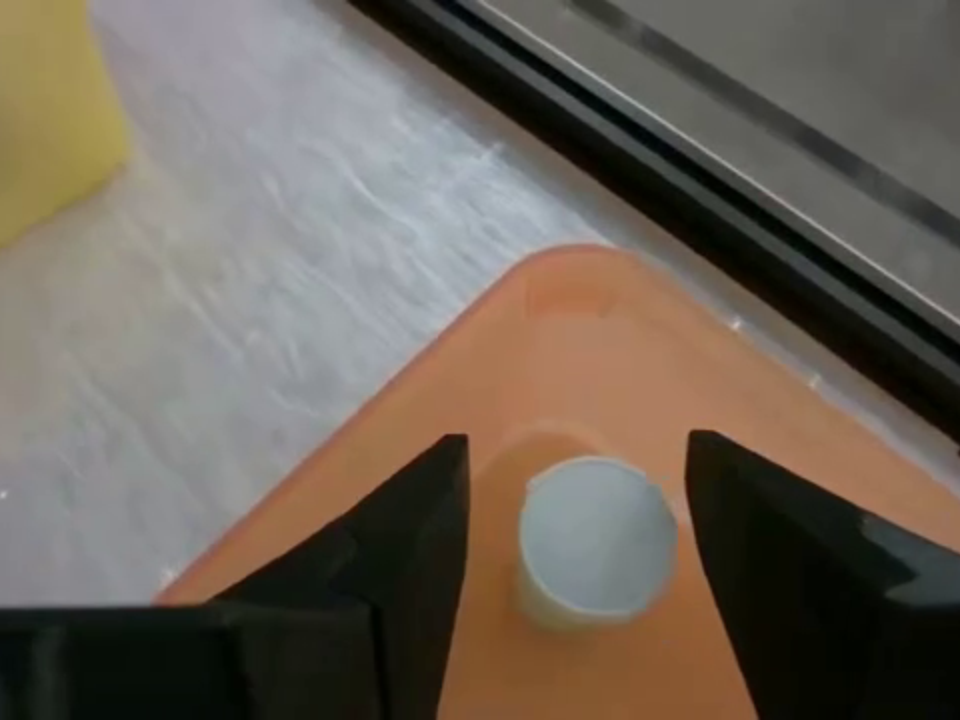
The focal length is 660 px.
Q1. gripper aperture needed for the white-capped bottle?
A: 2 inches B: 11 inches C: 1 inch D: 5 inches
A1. C

